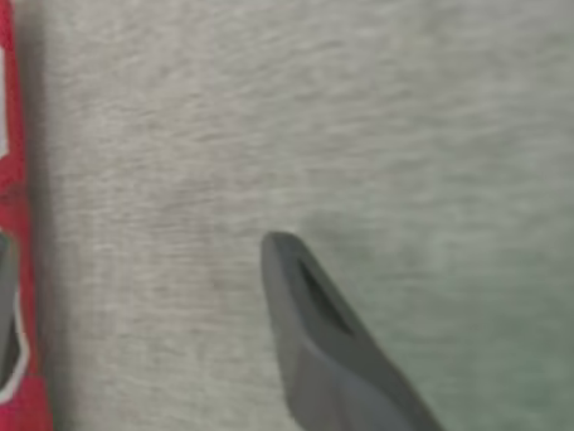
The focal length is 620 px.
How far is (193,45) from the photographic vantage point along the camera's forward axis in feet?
0.403

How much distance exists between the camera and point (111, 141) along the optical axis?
132mm

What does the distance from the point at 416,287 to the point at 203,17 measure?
64 millimetres

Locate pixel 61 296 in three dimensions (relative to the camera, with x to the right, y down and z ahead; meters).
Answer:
(-0.054, 0.020, 0.142)

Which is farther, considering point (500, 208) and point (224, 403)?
point (224, 403)

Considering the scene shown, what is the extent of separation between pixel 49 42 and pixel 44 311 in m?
0.066

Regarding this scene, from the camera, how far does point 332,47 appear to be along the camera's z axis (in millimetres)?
111

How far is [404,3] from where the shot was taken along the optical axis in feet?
0.349

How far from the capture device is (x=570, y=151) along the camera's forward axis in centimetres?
9.8

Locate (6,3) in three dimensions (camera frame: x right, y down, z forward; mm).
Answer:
(-65, -51, 136)

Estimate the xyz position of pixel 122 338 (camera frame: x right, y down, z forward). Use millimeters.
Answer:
(-36, 27, 134)

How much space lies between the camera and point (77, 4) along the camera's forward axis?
0.136 metres

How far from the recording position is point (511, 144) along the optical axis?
101 mm

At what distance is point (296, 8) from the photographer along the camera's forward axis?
0.374ft

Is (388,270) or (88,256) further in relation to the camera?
(88,256)

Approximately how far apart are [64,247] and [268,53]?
0.217ft

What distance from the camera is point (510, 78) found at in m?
0.101

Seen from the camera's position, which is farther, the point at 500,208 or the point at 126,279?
the point at 126,279

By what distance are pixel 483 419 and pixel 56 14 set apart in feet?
0.394

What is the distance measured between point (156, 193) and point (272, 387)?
0.148ft
